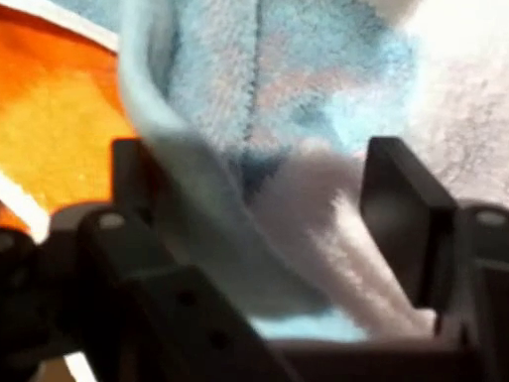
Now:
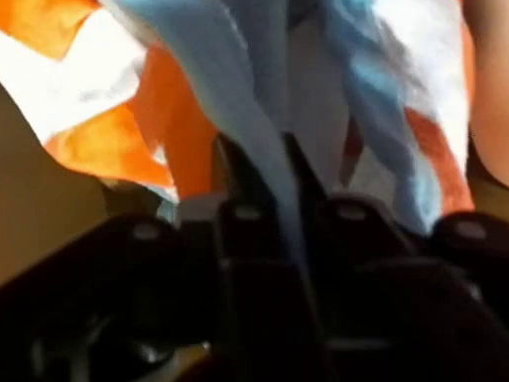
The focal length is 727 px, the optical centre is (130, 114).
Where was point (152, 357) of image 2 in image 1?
on the gripper
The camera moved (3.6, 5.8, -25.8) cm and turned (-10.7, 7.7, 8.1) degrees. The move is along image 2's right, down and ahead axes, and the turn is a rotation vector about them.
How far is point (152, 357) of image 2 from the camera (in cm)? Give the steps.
Match in image 1: it moves with the camera, so can't triangulate
Depth by eye: about 12.3 cm
